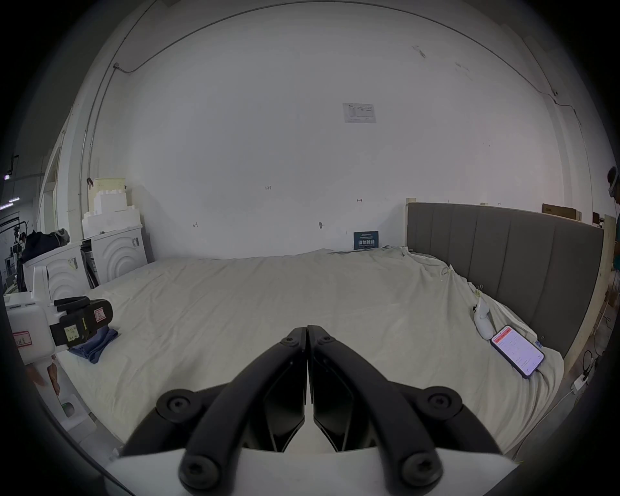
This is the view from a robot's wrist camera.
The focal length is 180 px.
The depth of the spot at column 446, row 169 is 1.073 m.
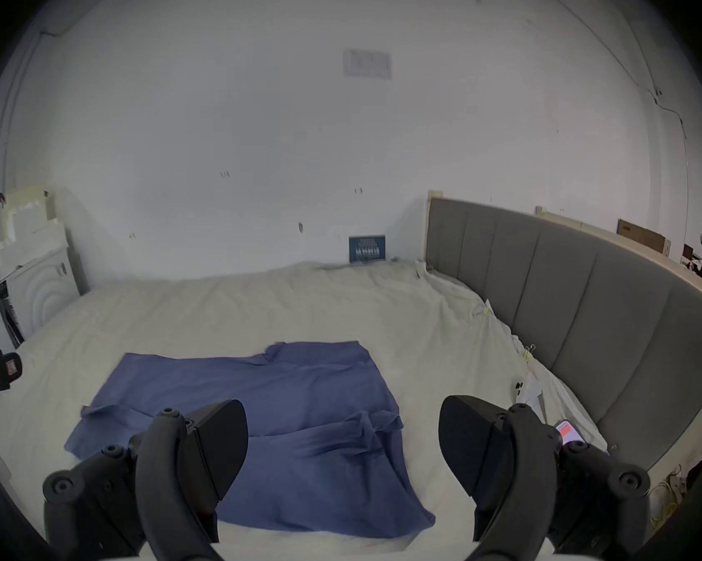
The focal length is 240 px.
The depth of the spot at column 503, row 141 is 0.994 m.
